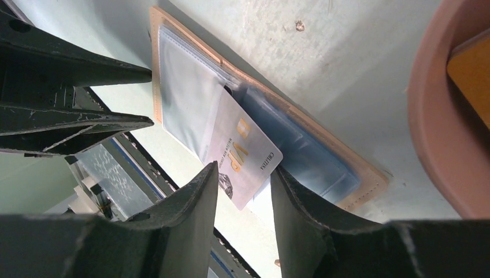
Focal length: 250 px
Reading this photo left to right like a line of text, which comes first, the pale VIP credit card at (240,152) or the orange-yellow card at (471,63)? The pale VIP credit card.
To shift a digital zoom from framing the pale VIP credit card at (240,152) to framing the orange-yellow card at (471,63), which horizontal direction must the view pan in the image, right or left? Right.
Considering only the orange-yellow card at (471,63) and the pale VIP credit card at (240,152), is the orange-yellow card at (471,63) in the foreground or the background? The foreground.
